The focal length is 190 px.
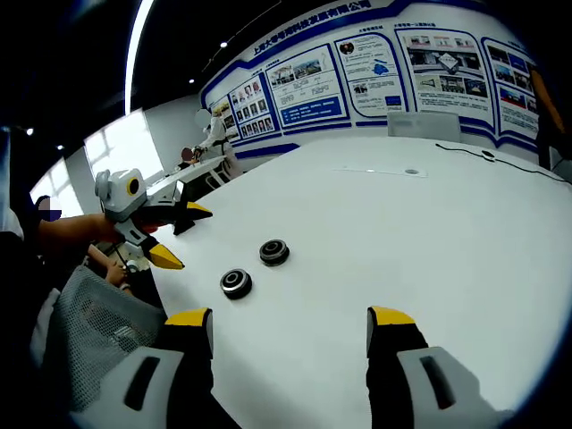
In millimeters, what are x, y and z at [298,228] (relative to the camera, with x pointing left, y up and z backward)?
(-17, -12, -342)

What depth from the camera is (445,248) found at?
0.643ft

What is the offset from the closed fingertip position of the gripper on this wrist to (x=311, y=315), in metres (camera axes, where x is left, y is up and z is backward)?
(-0.020, -0.040, -0.062)

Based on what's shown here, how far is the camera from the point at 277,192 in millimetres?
526

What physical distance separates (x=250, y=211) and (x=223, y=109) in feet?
12.393

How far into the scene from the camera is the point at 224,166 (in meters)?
2.215

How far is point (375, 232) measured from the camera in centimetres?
27.2

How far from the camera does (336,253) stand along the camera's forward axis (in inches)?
10.29

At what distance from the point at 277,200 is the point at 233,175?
205.4 centimetres

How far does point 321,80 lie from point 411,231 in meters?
2.413

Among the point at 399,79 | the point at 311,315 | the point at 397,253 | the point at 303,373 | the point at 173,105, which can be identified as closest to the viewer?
the point at 303,373

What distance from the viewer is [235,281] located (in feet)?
0.761

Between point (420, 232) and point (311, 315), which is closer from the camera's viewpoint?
point (311, 315)

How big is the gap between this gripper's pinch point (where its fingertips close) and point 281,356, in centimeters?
7.7

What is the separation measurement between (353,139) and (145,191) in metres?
1.018

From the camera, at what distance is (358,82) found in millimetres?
1616

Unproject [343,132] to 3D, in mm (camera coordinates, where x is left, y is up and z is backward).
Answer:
(-693, 1145, -2178)

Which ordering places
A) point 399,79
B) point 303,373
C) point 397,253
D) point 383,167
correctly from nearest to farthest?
point 303,373 < point 397,253 < point 383,167 < point 399,79

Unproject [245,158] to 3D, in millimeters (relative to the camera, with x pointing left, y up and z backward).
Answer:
(925, 1312, -3715)

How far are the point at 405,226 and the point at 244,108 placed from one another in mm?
3490

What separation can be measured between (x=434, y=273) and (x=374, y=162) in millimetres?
475

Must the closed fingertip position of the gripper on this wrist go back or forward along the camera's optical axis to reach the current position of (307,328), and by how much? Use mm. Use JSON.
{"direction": "forward", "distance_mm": 48}

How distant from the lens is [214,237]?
1.307 ft

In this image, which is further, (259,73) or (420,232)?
(259,73)

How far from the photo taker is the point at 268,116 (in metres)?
2.719

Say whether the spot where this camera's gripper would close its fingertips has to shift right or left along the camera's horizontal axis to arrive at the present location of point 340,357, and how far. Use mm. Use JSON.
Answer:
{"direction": "right", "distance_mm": 42}

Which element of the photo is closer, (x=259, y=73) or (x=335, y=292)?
(x=335, y=292)
